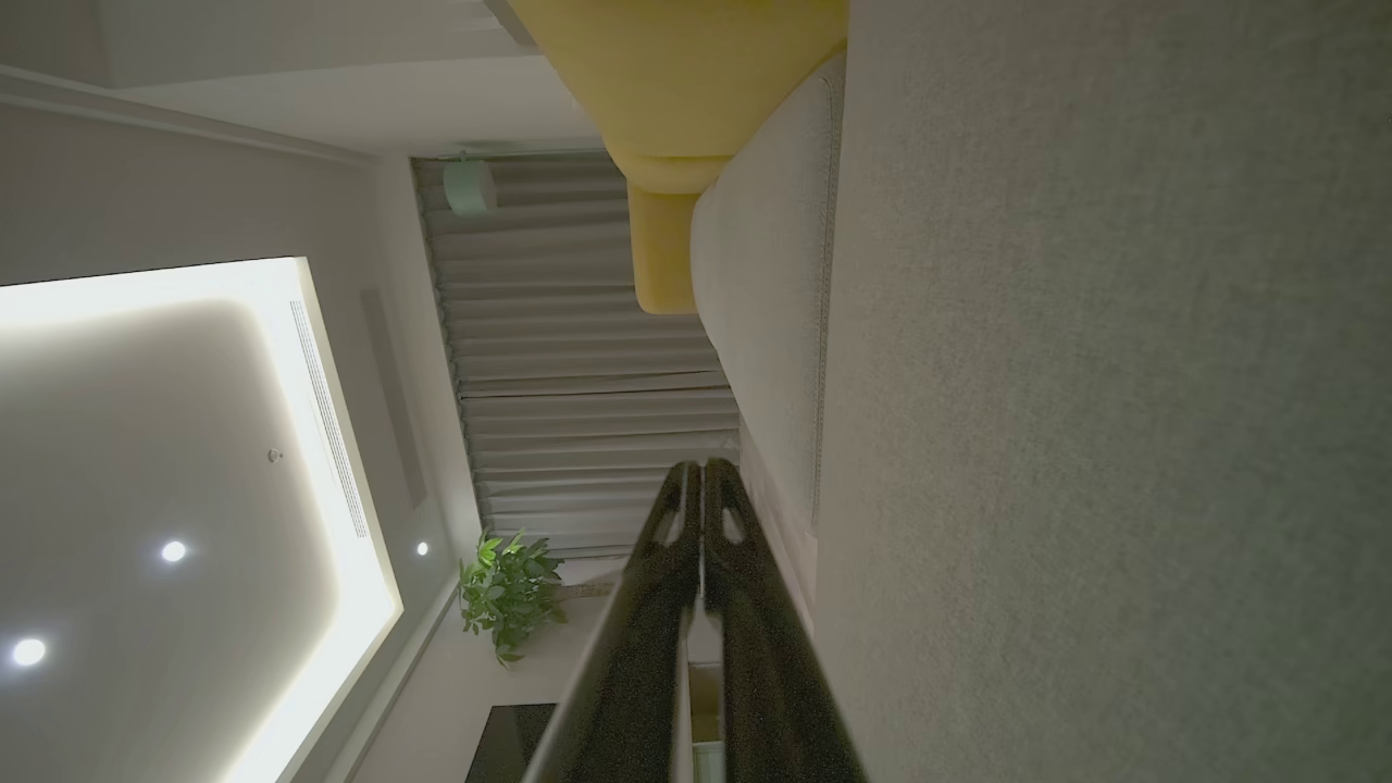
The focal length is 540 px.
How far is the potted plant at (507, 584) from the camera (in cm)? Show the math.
Physical size ≈ 66.6 cm
Edges: (478, 549), (542, 626)
Size in pixels = √((542 - 478)² + (626 - 549)²) = 100 px
Depth = focal length × physical size / size in pixels = 540 × 66.6 / 100 = 359.6 cm
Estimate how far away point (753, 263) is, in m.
0.805
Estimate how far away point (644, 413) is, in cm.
402.4
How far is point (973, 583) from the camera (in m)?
0.201
